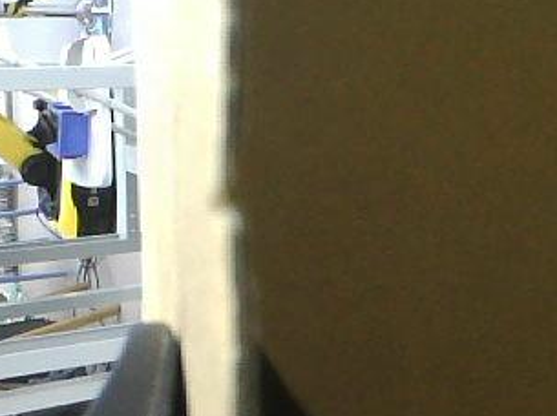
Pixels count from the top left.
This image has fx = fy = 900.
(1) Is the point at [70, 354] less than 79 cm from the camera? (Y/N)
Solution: N
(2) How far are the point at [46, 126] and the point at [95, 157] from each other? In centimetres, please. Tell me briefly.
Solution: Going straight from the point at [46, 126] to the point at [95, 157] covers 38.6 cm.
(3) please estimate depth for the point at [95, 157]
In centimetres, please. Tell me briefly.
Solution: From the lens, the point at [95, 157] is about 264.8 cm away.
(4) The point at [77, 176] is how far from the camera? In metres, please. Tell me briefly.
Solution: Relative to the camera, the point at [77, 176] sits at a depth of 2.722 m.
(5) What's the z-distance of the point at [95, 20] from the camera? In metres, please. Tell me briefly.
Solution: The range from the camera to the point at [95, 20] is 3.350 m.
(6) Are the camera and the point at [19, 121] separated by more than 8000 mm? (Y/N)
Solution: N
